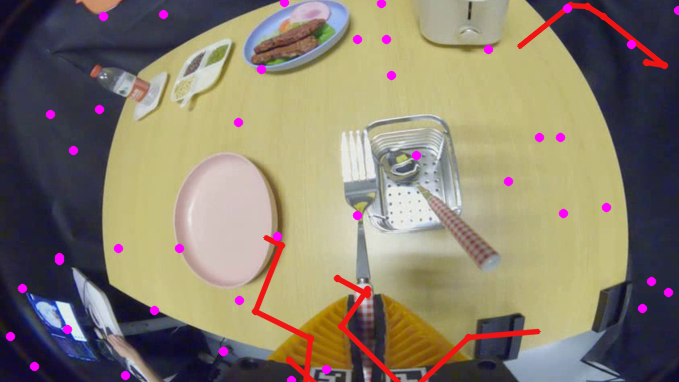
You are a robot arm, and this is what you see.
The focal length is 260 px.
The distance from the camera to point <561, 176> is 224 millimeters.
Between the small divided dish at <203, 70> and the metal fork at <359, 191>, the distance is 493 millimeters.
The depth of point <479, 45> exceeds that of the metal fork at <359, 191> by 101 millimeters.
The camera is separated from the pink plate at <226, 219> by 354 millimeters.
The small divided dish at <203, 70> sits 435 millimeters from the camera.
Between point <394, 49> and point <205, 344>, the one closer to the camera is point <394, 49>.
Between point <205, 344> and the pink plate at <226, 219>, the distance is 1671 millimeters.
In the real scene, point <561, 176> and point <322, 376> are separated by 327 millimeters, point to point.
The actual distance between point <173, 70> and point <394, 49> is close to 587 millimeters.
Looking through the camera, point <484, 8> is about 196 millimeters away.
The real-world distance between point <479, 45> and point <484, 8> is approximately 101 millimeters.
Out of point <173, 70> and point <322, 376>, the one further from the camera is point <173, 70>.
